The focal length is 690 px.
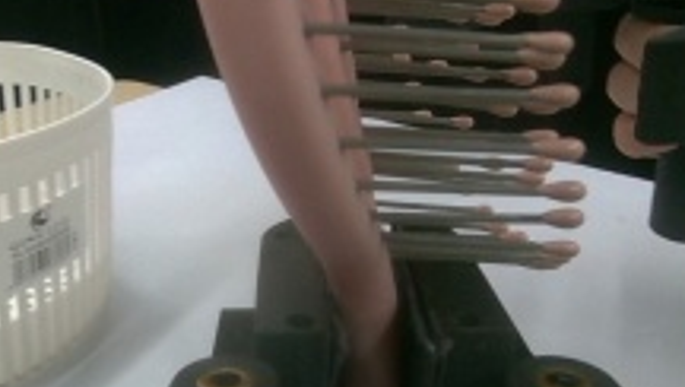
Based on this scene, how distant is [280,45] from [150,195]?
13.94 inches

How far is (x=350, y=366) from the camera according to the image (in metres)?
0.085

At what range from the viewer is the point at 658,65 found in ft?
0.453

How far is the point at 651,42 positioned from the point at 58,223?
0.195 meters

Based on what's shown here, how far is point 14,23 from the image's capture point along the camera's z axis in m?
1.288

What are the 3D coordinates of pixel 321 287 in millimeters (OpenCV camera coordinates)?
(-3, 12, 85)

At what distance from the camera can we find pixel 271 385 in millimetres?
70

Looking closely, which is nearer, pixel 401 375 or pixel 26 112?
pixel 401 375

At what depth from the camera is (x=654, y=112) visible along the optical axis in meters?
0.142

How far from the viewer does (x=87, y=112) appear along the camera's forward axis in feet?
0.798

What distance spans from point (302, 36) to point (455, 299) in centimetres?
3.6

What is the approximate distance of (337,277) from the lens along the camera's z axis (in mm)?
83

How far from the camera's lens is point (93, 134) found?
9.93 inches

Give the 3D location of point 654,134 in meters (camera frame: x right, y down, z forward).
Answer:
(0.062, -0.012, 0.144)

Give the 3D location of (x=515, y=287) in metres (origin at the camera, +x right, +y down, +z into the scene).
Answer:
(0.089, 0.049, 0.363)

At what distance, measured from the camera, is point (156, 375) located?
266mm

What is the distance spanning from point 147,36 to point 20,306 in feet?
3.933

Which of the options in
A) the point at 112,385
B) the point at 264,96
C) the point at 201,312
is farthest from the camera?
the point at 201,312

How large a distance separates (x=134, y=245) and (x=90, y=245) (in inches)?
3.33

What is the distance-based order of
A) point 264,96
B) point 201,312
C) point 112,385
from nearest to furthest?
point 264,96, point 112,385, point 201,312

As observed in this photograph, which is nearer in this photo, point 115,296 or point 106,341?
point 106,341

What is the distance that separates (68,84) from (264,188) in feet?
0.502

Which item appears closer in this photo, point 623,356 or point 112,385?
point 112,385
